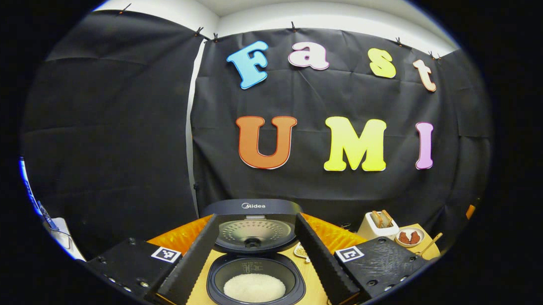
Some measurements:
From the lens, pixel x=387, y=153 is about 62.5 centimeters away.
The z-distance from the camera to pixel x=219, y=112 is 82.0 centimeters.
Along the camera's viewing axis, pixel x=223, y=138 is 82.0 centimeters out.
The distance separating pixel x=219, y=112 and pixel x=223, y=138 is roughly 17.1 centimeters.
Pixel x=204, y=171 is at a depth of 85.3 centimeters.
